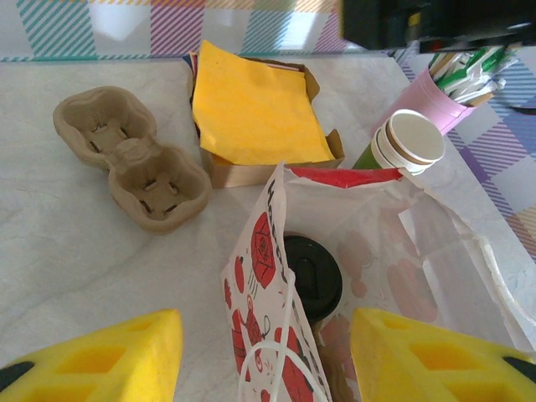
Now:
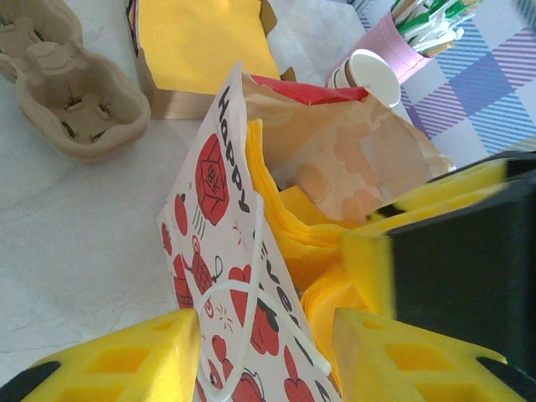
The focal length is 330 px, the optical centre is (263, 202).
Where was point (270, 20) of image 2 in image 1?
[313, 90]
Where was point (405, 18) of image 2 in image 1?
[443, 74]
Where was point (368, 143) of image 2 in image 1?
[405, 215]
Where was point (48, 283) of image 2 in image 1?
hidden
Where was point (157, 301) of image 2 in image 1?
[222, 358]
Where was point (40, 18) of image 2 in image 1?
[125, 119]
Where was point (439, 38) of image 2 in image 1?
[480, 89]
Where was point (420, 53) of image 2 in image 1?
[463, 104]
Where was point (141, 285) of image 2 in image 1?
[207, 342]
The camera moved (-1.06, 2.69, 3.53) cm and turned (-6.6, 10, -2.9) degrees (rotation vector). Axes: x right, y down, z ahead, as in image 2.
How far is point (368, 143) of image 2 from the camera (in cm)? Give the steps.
Same point in image 1: (405, 215)
Lens distortion: small
Without the rotation = (405, 215) rotated by (6.6, -10, 2.9) degrees = (341, 183)
Disparity in y = 183 - 143 = 40 px
Pixels from centre = 183 - 202 = -19 px
Depth = (focal length × move down - pixels from centre × move ahead) / disparity = (330 × 2.69 - (-19) × 3.53) / 40 = (887.7 - (-67.07)) / 40 = 954.77 / 40 = 23.9 cm
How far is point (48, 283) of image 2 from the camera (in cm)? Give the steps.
Same point in image 1: hidden, so can't triangulate
Estimated depth ≈ 30.7 cm
